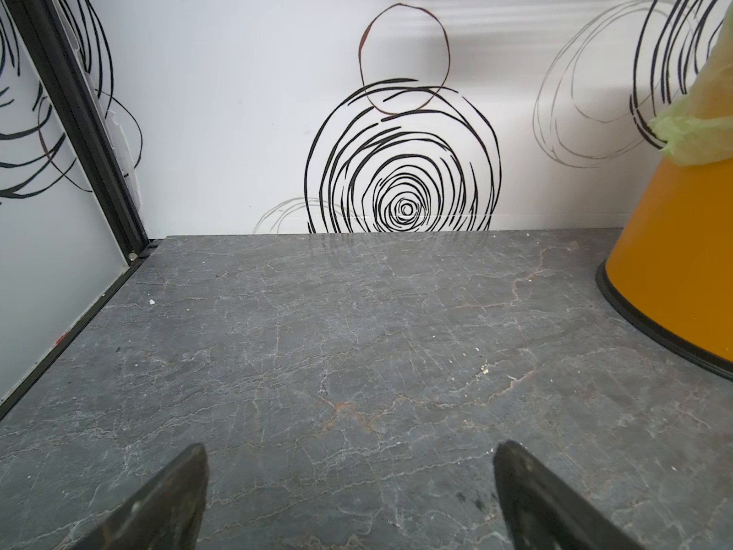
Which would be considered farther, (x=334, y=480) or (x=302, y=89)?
(x=302, y=89)

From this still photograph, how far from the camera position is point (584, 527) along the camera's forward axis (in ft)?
0.206

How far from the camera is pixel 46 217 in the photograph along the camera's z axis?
1.109ft

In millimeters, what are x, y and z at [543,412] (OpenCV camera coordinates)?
(139, 102, 249)

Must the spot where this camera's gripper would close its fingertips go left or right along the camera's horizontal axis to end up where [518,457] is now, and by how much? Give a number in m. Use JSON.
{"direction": "right", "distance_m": 0.046}

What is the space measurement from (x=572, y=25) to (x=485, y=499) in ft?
1.700

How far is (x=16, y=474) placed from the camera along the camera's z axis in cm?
19.4

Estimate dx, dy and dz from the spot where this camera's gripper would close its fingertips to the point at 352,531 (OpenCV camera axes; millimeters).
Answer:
(-4, 92, 86)

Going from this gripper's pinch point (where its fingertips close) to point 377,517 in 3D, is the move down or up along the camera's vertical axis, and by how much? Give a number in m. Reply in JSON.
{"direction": "down", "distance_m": 0.088}

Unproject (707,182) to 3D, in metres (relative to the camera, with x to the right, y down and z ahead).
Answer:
(0.283, -0.072, 0.271)

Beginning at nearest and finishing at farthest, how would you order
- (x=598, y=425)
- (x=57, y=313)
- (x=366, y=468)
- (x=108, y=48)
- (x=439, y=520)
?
(x=439, y=520), (x=366, y=468), (x=598, y=425), (x=57, y=313), (x=108, y=48)

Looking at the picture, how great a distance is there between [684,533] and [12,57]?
68.1 cm

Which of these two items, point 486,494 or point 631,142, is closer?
point 486,494

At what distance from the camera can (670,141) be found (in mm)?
286

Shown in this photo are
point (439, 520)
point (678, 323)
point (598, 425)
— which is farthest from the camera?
point (678, 323)

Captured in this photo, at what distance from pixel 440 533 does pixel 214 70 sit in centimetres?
51.1

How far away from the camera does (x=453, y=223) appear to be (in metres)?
0.535

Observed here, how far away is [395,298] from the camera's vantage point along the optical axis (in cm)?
35.5

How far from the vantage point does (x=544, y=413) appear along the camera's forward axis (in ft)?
0.816

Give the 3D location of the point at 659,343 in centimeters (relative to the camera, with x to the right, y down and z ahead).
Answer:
(28.5, 6.2, 31.4)

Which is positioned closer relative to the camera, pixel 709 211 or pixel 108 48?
pixel 709 211

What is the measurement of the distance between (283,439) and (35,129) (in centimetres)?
42.7

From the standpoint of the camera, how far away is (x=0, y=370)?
0.280 m

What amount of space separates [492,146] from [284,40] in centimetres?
32.5

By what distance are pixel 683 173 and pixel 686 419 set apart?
7.78 inches

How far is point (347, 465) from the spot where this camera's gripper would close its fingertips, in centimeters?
13.6

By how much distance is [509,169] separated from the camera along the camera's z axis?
19.75 inches
